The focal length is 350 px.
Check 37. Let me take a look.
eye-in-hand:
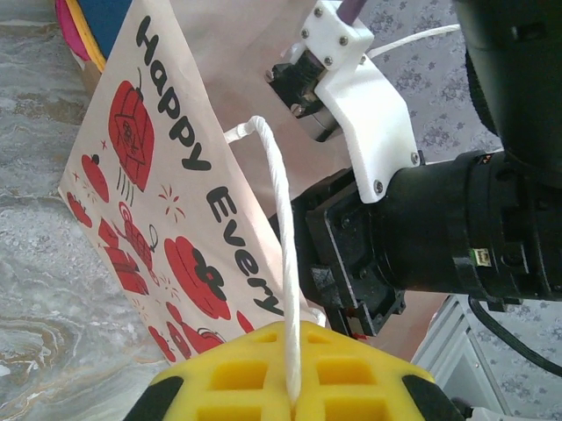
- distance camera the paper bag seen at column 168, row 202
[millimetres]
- Roughly 173 mm.
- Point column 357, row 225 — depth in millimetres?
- That's 140 mm.
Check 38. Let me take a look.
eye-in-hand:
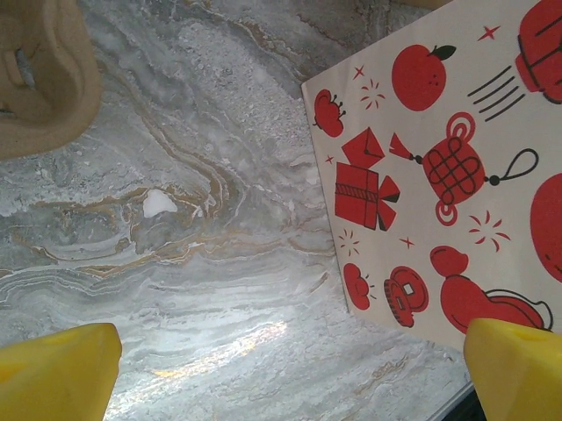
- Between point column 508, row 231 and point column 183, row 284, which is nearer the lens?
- Point column 508, row 231 is nearer.
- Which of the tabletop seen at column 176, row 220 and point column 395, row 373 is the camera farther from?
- The farther one is point column 395, row 373.
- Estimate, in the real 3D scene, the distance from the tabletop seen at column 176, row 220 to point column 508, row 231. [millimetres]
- Straight line: 197 mm.
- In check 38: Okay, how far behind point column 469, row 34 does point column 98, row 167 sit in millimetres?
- Around 37 mm deeper.
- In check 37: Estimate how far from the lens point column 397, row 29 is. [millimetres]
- Point column 397, row 29 sits about 610 mm away.
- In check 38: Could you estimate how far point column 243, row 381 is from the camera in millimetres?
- It's 258 mm away.
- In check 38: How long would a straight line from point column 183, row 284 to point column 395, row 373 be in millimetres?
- Roughly 241 mm in a straight line.
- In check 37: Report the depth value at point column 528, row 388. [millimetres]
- 660 mm or so.
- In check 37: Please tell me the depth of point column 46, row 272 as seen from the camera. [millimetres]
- Point column 46, row 272 sits about 302 mm away.
